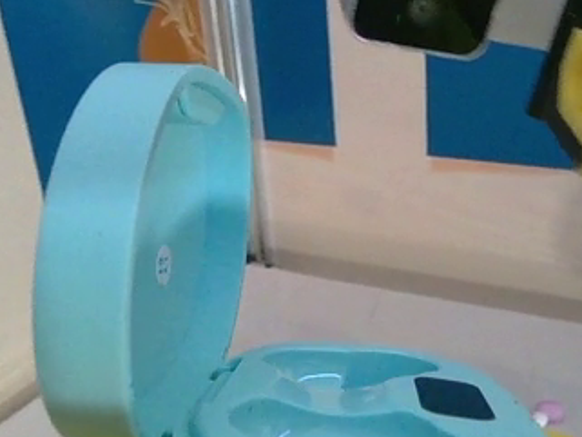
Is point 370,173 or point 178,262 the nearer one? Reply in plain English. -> Point 178,262, I think.
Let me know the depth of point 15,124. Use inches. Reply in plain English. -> I'd say 24.5 inches.
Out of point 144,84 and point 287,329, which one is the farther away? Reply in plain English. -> The more distant is point 287,329.
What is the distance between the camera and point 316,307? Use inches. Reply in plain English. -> Approximately 29.1 inches.
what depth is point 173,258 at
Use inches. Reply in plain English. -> Close to 3.5 inches.
